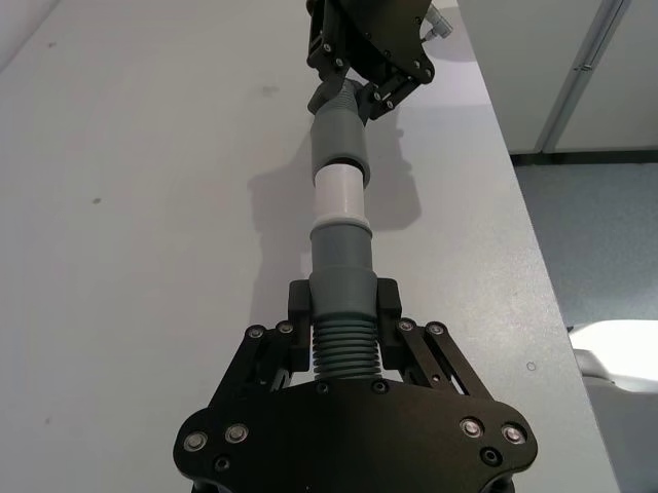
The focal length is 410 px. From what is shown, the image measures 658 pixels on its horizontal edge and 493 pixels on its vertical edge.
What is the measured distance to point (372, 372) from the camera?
0.156 metres

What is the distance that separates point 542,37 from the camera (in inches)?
48.61

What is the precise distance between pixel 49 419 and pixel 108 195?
160 mm

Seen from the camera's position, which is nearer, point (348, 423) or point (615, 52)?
point (348, 423)

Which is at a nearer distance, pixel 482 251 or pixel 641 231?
pixel 482 251

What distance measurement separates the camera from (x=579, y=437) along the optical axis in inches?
8.21

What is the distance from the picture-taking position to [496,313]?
24.9cm

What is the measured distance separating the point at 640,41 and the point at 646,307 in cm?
82.8

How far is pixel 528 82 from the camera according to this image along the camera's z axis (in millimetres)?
1359

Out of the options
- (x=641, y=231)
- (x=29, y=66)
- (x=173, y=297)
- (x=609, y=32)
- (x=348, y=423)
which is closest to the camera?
(x=348, y=423)

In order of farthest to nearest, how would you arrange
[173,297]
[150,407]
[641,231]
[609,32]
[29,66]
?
[641,231] > [609,32] > [29,66] > [173,297] > [150,407]

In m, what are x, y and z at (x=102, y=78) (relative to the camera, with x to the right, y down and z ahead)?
(-0.221, -0.166, 0.392)

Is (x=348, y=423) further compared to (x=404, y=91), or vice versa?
(x=404, y=91)

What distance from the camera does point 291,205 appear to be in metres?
0.297

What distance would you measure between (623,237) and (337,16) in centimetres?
158.4

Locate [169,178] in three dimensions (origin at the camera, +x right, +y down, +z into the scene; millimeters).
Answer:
(-124, -54, 315)

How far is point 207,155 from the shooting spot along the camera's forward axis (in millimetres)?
328

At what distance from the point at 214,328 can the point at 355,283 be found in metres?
0.118

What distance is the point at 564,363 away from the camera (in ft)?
0.758

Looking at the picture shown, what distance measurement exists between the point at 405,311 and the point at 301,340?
4.34 inches

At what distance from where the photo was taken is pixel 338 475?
9.7 cm

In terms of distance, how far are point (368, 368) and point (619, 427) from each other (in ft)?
2.254

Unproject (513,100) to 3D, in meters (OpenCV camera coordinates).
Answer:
(0.655, -0.521, 1.418)
